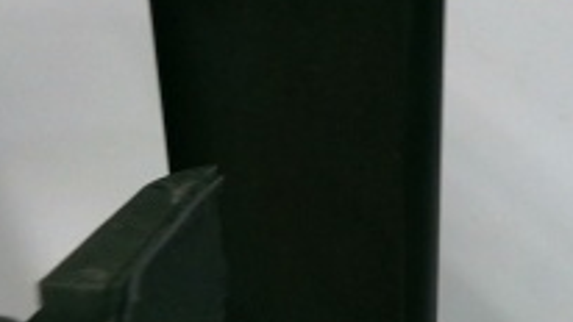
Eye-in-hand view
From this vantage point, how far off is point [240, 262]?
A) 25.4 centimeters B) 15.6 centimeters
B
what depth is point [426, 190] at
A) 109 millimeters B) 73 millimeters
A
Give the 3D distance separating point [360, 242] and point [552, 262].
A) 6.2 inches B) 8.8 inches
A
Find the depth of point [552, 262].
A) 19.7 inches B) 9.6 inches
B
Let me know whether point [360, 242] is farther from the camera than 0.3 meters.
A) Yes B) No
B
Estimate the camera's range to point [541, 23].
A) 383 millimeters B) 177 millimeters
A
